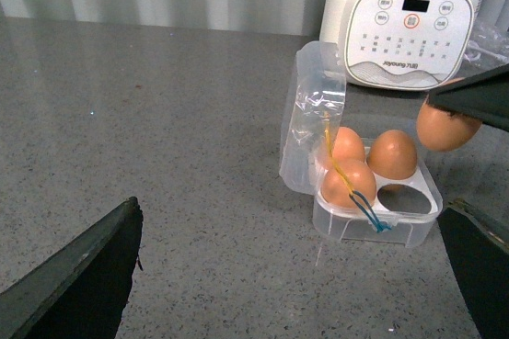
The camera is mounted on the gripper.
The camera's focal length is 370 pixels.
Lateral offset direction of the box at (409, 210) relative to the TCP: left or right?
right
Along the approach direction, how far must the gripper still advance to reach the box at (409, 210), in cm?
14.4 centimeters or so.
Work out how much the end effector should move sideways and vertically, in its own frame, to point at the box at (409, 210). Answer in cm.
Move 11.2 centimeters right and 12.9 centimeters down.
